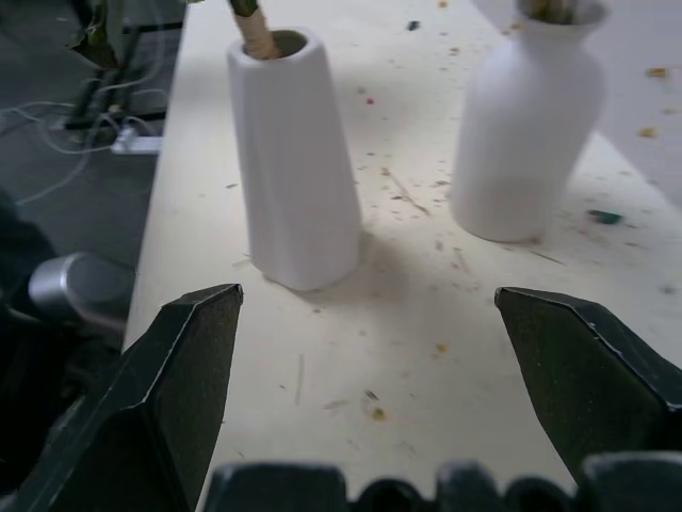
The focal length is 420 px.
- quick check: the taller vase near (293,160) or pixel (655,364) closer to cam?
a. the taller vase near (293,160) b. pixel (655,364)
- b
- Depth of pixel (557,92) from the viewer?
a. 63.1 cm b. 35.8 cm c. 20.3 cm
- c
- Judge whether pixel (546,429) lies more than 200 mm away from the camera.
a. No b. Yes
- a
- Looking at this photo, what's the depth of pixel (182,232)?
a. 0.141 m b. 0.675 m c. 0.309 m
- c
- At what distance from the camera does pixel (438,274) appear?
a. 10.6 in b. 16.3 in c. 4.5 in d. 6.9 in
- a
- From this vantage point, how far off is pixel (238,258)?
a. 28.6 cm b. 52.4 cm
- a
